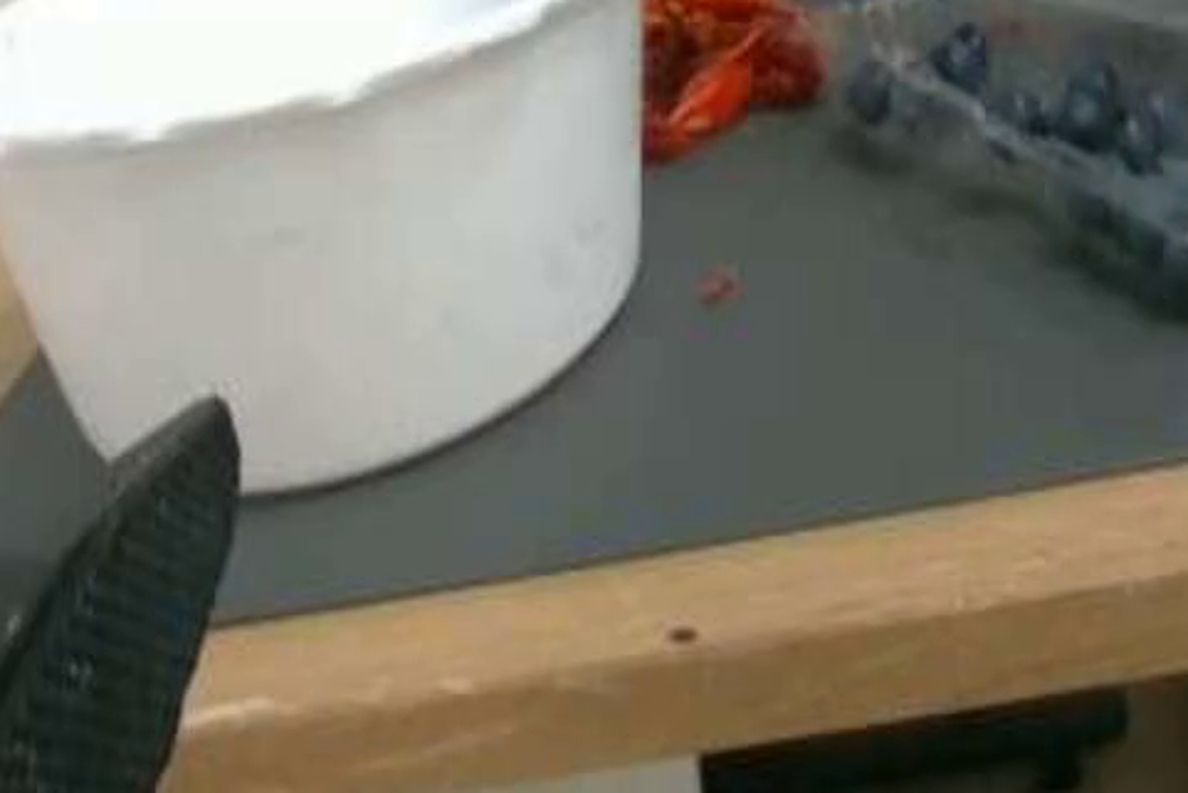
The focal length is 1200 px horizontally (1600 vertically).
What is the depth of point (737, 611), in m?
0.269
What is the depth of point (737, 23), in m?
0.522
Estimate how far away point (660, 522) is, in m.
0.298
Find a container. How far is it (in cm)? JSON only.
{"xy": [305, 151], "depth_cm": 28.3}
